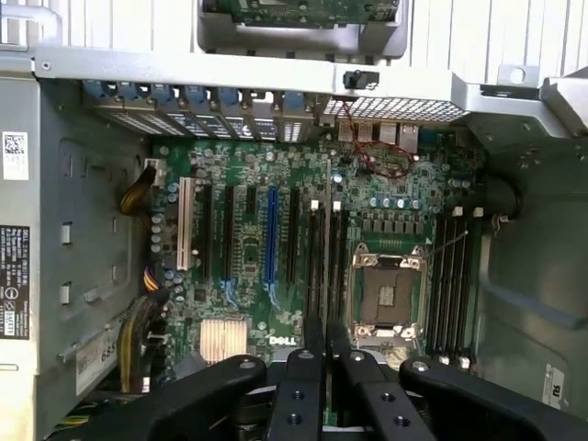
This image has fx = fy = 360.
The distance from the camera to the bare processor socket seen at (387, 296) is 36 centimeters.
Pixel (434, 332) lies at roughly 36 centimeters from the camera.
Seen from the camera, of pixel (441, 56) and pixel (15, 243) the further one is pixel (441, 56).
